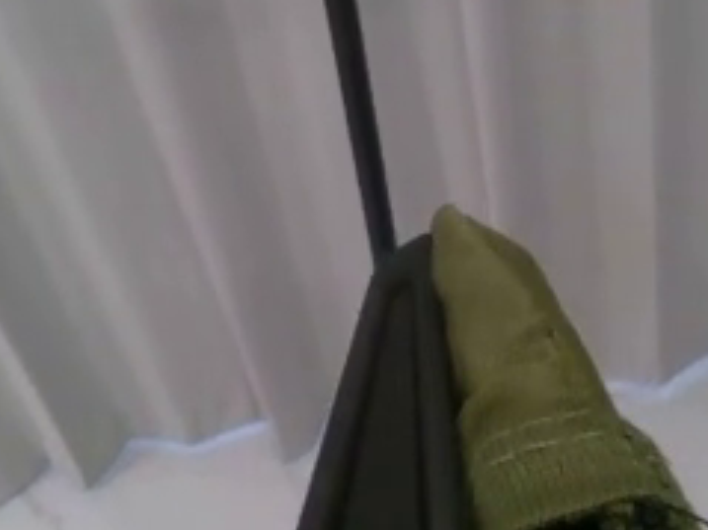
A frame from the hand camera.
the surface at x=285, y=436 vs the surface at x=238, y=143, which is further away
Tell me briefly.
That's the surface at x=285, y=436.
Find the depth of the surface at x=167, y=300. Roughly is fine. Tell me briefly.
Roughly 5 feet.
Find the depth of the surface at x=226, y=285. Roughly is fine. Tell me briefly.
It's about 5 feet away.
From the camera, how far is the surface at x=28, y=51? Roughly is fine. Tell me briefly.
I'd say 4 feet.
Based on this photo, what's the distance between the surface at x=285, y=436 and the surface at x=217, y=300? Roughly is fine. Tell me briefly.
About 1 foot, straight-line.
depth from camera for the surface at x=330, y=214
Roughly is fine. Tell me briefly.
Maybe 5 feet.
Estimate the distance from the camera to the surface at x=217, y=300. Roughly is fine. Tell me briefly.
Its depth is about 5 feet.
